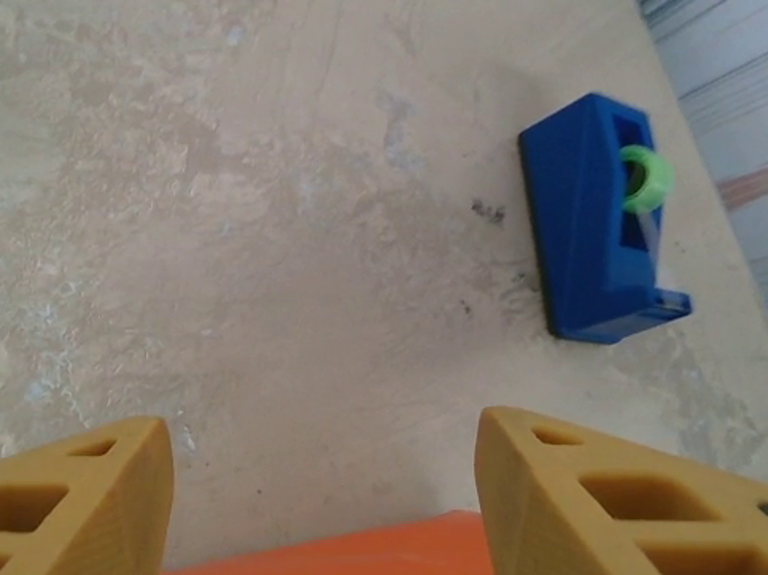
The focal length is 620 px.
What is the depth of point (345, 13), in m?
0.407
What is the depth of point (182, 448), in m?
0.259
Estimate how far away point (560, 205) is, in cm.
40.6
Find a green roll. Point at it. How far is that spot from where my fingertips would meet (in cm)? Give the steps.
Where the fingertips would meet: at (318, 437), depth ≈ 9.4 cm
Green roll: at (649, 172), depth ≈ 38.3 cm
Forward = object depth − fingertip depth = 38.3 − 9.4 = 28.9 cm
Right of the fingertips ≈ 20.9 cm
Down from the fingertips ≈ -5.9 cm
Straight-line distance = √(forward² + right² + down²) = √(28.9² + 20.9² + (-5.9)²) = 36.2 cm
